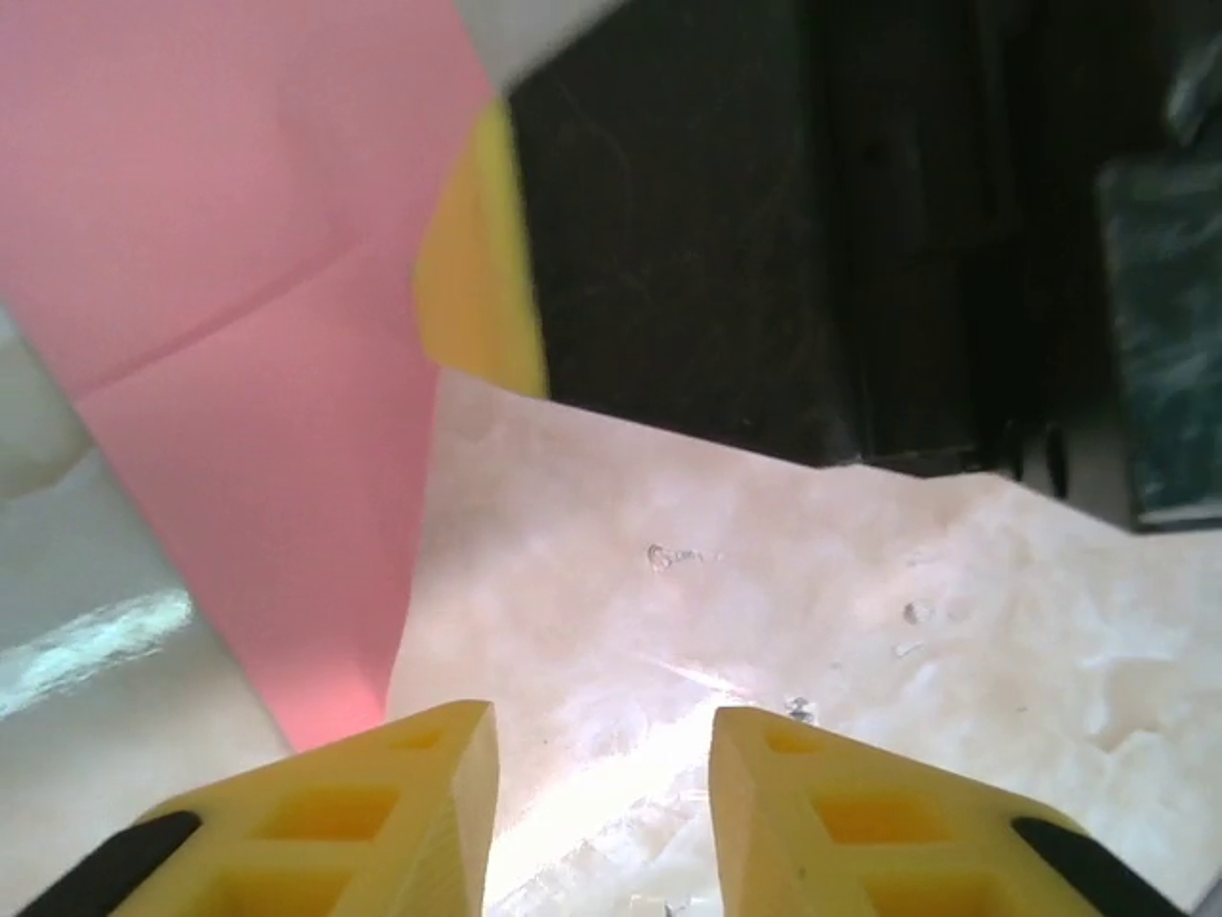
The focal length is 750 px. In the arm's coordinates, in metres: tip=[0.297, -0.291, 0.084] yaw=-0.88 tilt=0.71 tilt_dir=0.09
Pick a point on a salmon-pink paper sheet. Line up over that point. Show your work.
Salmon-pink paper sheet: at (222, 167)
Spot straight below the gripper: (453, 659)
Offset right in the picture: about -0.050 m
Offset up in the picture: about 0.098 m
Picture right, in the arm's axes = (cos(yaw), sin(yaw)) = (cos(-0.88), sin(-0.88)) = (0.637, -0.771)
Picture up, in the arm's axes = (-sin(yaw), cos(yaw)) = (0.771, 0.637)
Move = offset right * picture right + offset up * picture up = -0.050 * (0.637, -0.771) + 0.098 * (0.771, 0.637) = (0.044, 0.101) m
Target = tip + move = (0.297, -0.291) + (0.044, 0.101) = (0.341, -0.190) m
Length of the move = sqrt(0.044^2 + 0.101^2) = 0.110 m
Lined up to begin with (within 0.02 m)? 0.110 >= 0.02, so no
